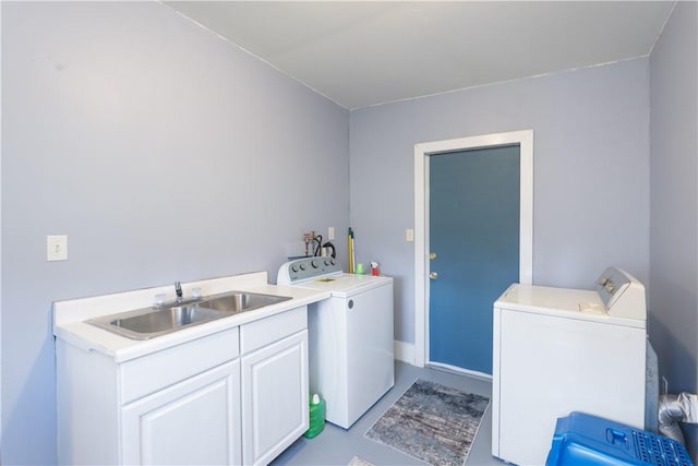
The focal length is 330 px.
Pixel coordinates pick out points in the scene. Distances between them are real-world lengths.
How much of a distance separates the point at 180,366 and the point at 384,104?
275 cm

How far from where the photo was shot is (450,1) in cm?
169

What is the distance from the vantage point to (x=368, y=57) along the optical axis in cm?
226

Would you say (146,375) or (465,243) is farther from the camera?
(465,243)

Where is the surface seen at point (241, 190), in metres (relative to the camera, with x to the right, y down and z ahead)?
(-0.71, -0.28, 2.19)

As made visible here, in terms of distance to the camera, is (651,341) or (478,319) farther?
(478,319)

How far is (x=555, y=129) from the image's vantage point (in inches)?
97.0

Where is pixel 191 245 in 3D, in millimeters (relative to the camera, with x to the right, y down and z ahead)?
(-904, 69, 1888)

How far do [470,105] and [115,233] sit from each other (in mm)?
2666

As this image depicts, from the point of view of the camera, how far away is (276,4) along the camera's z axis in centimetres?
172

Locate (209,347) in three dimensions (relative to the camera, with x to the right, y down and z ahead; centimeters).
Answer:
(-58, 48, 138)

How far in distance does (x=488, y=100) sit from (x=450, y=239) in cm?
119

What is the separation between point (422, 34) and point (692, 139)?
1446 mm

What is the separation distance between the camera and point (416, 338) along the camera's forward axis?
10.0 feet

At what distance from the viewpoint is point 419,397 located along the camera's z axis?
2.52 m

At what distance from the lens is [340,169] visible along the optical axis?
3.21 m

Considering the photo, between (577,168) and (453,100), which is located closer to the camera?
(577,168)

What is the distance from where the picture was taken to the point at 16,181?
1.28 m

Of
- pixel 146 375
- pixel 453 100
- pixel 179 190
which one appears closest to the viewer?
pixel 146 375

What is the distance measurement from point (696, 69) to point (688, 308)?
1084mm

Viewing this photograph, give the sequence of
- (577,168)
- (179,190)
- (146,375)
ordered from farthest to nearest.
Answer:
(577,168) → (179,190) → (146,375)

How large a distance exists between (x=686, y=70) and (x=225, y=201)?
99.5 inches

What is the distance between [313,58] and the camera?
2.29 meters
